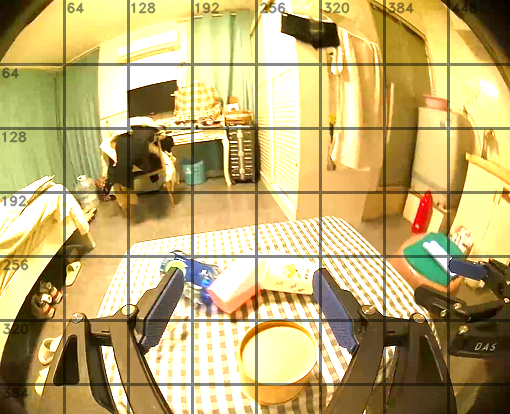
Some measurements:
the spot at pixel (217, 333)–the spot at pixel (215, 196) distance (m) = 1.9
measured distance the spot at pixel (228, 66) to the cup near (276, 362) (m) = 2.8
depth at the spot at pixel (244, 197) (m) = 2.0
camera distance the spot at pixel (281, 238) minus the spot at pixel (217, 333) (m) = 0.2
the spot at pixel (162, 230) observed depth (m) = 1.5
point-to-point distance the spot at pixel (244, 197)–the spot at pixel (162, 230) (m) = 0.9
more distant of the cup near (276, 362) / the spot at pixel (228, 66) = spot at pixel (228, 66)
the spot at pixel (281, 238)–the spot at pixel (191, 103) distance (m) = 2.3
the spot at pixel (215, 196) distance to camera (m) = 2.1
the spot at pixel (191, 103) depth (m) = 2.0
